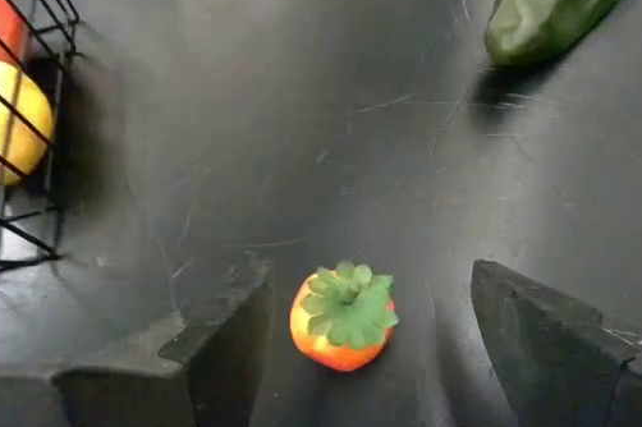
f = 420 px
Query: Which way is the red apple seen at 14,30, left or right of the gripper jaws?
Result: left
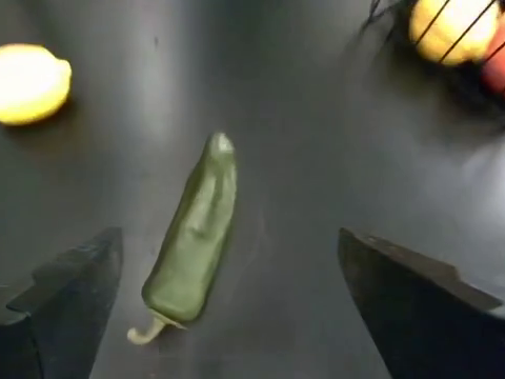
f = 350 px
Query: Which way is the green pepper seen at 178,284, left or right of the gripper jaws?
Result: left
